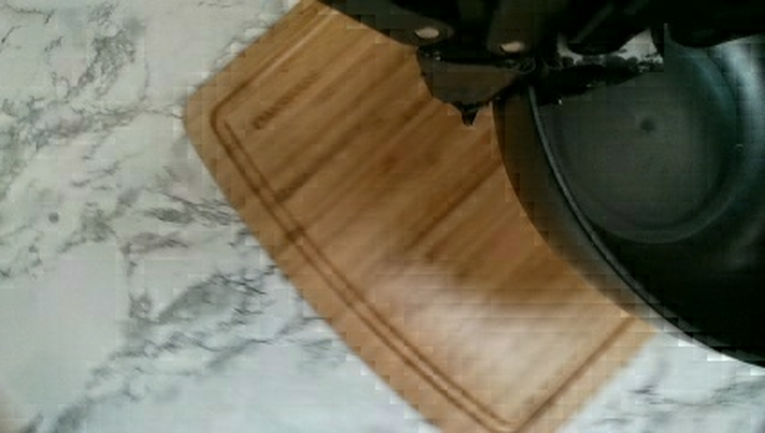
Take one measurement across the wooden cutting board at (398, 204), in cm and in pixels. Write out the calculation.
Actual size ≈ 28.9 cm
Opposite edges: (259, 41), (574, 410)
Size in the image = sqrt((574 - 259)^2 + (410 - 41)^2) = 485 px
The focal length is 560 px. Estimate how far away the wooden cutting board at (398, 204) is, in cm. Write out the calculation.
Distance = focal length * actual size / size in the image = 560 * 28.9 / 485 = 33.4 cm
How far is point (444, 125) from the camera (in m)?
0.34
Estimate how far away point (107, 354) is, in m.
0.33
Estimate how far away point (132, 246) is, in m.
0.34
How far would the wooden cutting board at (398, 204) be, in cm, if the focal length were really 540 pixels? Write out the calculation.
Distance = focal length * actual size / size in the image = 540 * 28.9 / 485 = 32.2 cm
